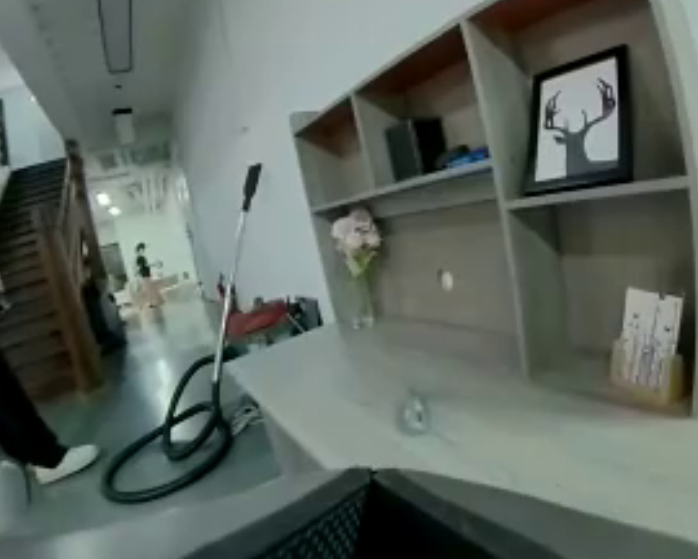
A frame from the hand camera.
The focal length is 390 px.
### depth of pixel (91, 392)
A rough figure will do.
2.38 m

### Distance from camera to pixel (76, 73): does it exceed 7 m? (yes/no)
no

### what depth is pixel (683, 97) at
A rough figure will do.
0.29 m

### How far off is pixel (445, 327) from pixel (76, 73)? A rough figure will do.
3.84 m

### Estimate depth: pixel (445, 327). A rough figure will do.
0.89 m

### how far behind pixel (652, 322), depth-wise, is pixel (179, 493)? A rough figure will do.
0.74 m

### In this picture, how far from the camera is pixel (91, 521)? A rough figure will do.
1.05 m

